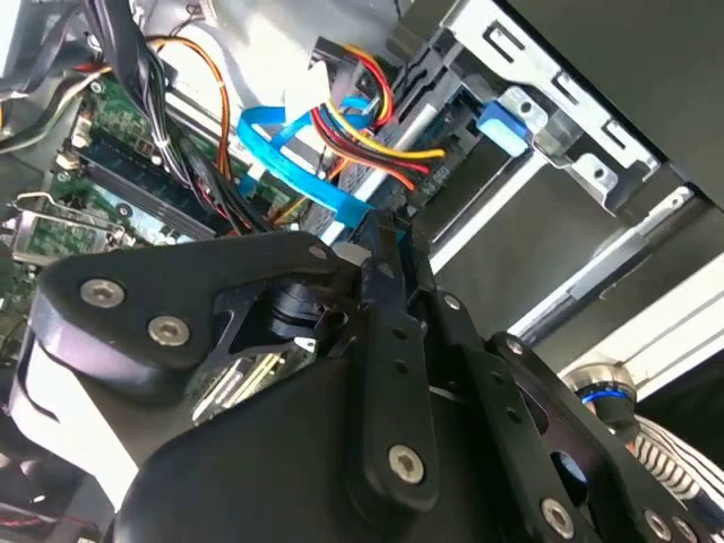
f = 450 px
What's the depth to point (520, 240)? Tell me briefly. -> Estimated at 23.5 centimetres.
Taking depth into account, what's the distance between point (459, 145) and point (384, 28)? Tell me briefly. -> Approximately 15.6 centimetres.
Which one is deeper in the image, point (384, 28) or point (638, 209)? Tell me briefly. -> Point (384, 28), I'd say.
Which of point (524, 218) or point (286, 362) is the shorter distance from the camera? Tell me briefly. -> Going with point (524, 218).
Estimate depth: point (339, 329). Tell me briefly. -> Maybe 10.8 centimetres.
I want to know how far point (286, 362) is from point (638, 209). Tell me briefly. -> About 30.4 centimetres.
does the camera sit more than 7 centimetres from point (459, 145)
(yes/no) -> yes
